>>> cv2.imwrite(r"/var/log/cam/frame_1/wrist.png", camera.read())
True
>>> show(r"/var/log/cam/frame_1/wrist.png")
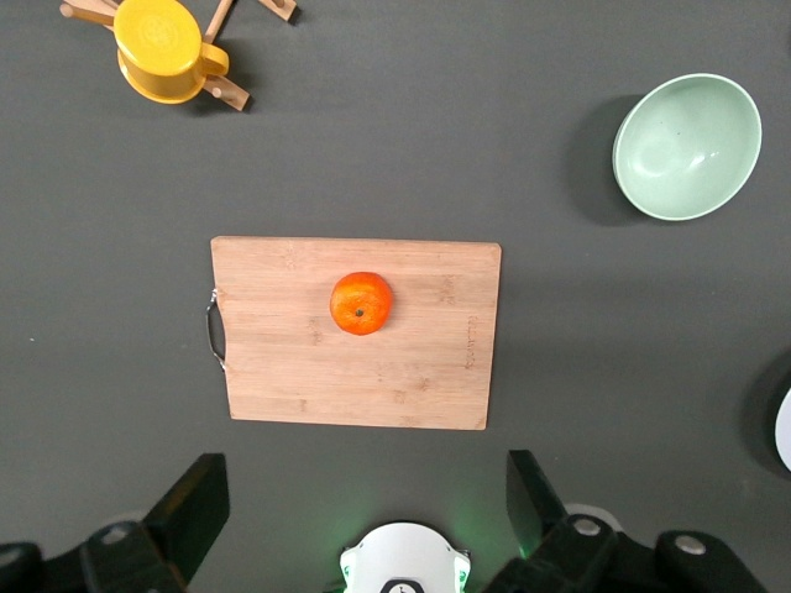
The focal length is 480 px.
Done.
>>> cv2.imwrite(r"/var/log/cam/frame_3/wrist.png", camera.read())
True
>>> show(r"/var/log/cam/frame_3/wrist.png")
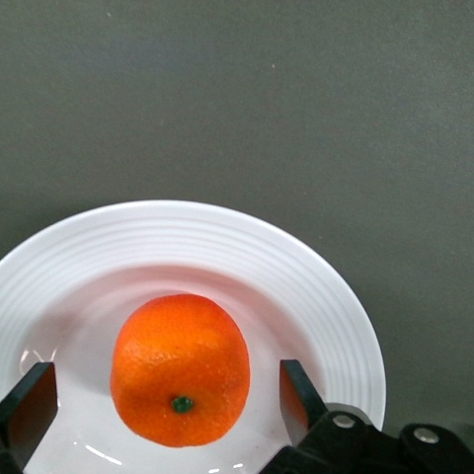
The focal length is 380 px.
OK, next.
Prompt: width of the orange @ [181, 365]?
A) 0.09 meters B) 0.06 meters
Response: B)

